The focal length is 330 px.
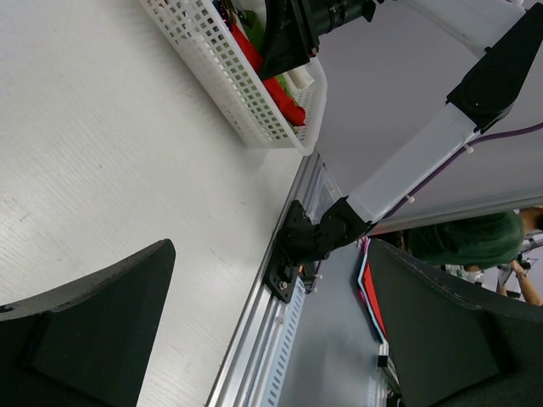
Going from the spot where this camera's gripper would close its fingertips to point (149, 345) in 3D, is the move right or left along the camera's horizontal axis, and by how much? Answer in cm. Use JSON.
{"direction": "left", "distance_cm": 4.4}

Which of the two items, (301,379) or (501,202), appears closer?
(301,379)

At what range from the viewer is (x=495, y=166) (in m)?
0.737

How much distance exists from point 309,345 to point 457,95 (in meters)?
0.456

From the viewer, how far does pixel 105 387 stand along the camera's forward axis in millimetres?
91

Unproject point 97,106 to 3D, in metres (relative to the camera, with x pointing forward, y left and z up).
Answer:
(0.342, 0.183, 0.106)

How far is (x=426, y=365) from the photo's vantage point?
94mm

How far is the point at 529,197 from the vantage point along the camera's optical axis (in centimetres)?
74.5

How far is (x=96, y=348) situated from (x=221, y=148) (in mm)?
436

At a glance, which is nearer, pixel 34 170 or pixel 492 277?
pixel 34 170

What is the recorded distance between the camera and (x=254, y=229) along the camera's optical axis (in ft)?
1.737

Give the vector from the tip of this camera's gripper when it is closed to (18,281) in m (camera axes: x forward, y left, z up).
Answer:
(0.102, 0.193, -0.038)

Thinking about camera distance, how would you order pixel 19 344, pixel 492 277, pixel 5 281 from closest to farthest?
pixel 19 344 < pixel 5 281 < pixel 492 277

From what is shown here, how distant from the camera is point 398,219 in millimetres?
908

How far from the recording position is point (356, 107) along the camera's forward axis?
70.9 cm

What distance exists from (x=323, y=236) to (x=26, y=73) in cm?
40.9

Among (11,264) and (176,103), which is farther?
(176,103)

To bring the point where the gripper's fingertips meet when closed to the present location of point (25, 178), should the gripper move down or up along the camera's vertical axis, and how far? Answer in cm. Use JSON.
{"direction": "up", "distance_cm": 4.2}

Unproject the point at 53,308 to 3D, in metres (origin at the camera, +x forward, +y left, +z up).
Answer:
(0.075, 0.050, -0.023)

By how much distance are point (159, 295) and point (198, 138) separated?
36.1cm

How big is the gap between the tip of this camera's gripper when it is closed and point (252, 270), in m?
0.361

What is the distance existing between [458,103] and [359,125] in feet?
1.057

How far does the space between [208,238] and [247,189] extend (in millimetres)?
129

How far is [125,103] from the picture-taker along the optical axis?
1.223 feet

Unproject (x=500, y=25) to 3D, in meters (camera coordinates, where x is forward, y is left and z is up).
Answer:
(0.402, -0.277, 0.225)

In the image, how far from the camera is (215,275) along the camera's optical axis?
0.432 m

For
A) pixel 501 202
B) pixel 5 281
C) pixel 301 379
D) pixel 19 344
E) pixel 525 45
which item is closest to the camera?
pixel 19 344
